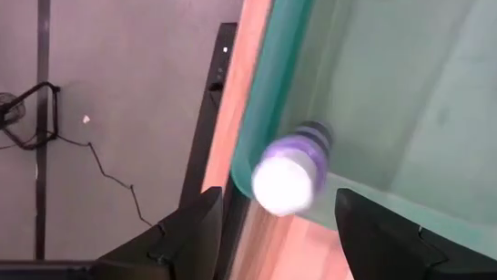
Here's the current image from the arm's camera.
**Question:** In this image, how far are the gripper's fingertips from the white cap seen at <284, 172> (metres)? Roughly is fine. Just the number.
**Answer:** 0.02

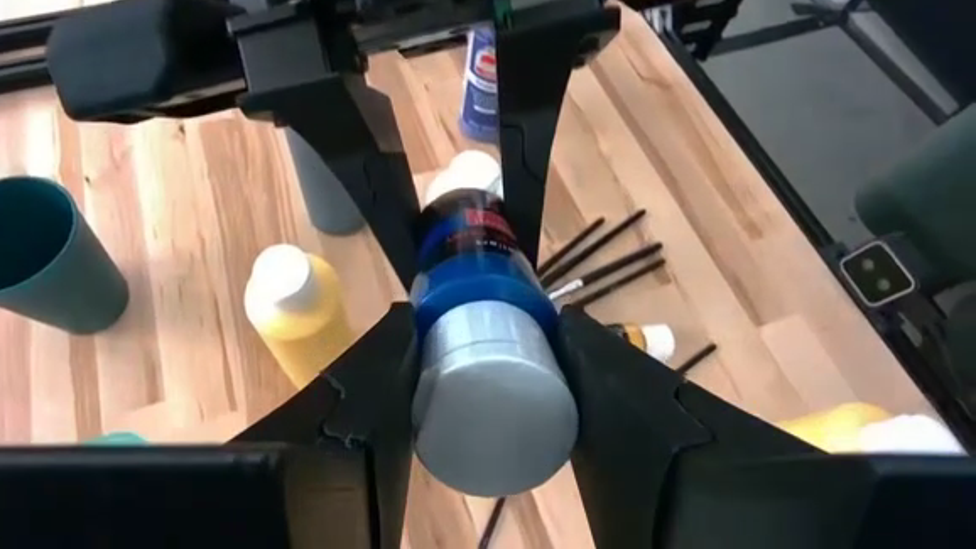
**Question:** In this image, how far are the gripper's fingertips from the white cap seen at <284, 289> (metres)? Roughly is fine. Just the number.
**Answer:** 0.17

